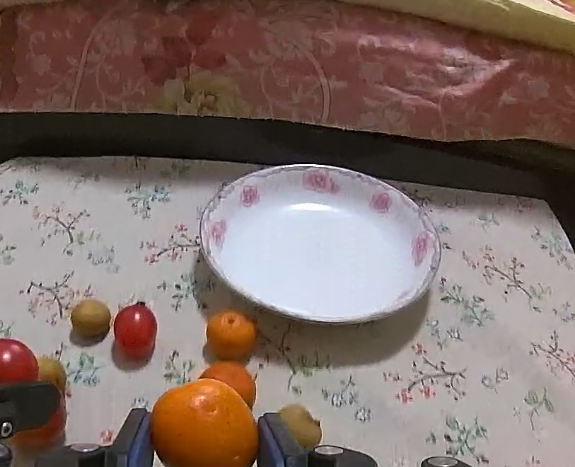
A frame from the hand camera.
I'd like the distance from the camera to point (250, 178). 451 mm
Find the distance between point (199, 96) and point (467, 98). 250 mm
Kindly provide the distance between point (496, 303) and point (109, 0). 445 mm
Next, the distance between point (107, 35) and point (250, 178). 206 mm
Is point (109, 0) more than 900 mm from where the picture was taken? Write 1 for yes and 0 for no. 0
How far is point (467, 98) from where the picture was taken? 458 mm
Tell me how far into the scene point (284, 274) sits, measured from the camera. 402 mm
How far is point (107, 35) from where the picture was taken? 471 mm
